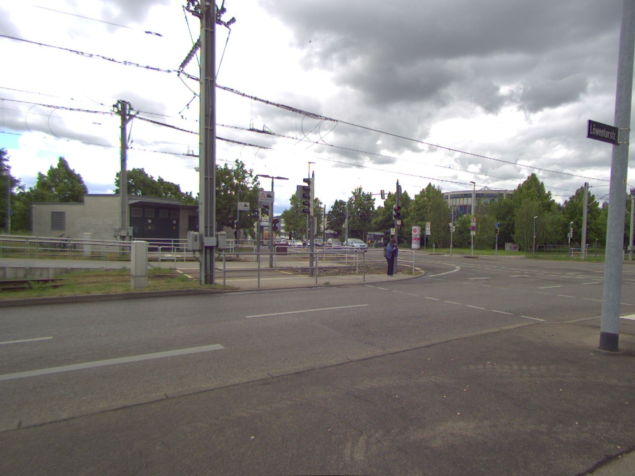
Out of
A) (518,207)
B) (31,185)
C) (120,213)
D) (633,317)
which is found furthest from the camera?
(518,207)

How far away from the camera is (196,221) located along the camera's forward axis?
36.7 ft

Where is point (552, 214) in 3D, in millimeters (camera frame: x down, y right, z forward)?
(-3320, 34971, 57008)

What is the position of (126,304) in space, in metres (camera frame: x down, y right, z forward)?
(1.33, -3.94, 8.22)

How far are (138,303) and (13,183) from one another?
992 inches

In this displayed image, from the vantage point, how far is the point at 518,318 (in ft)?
24.1

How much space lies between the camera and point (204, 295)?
9.54 m

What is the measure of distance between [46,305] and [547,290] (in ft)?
42.1

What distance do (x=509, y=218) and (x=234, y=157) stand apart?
157ft

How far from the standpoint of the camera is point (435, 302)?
29.8 feet

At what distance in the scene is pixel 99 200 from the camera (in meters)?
27.7

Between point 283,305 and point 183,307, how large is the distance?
6.69 feet

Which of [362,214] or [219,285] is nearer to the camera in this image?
[219,285]

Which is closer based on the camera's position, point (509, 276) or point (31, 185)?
point (509, 276)

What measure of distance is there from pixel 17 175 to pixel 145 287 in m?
23.6

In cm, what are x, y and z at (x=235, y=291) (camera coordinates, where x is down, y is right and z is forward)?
(133, -209, 1014)

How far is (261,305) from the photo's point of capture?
27.3 ft

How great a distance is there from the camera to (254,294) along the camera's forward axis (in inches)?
382

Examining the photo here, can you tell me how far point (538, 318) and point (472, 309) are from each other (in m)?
1.28

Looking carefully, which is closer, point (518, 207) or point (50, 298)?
point (50, 298)

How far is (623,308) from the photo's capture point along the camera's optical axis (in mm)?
8540

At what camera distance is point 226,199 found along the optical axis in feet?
102

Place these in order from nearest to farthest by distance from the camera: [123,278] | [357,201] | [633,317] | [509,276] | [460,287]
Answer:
[633,317] → [460,287] → [123,278] → [509,276] → [357,201]
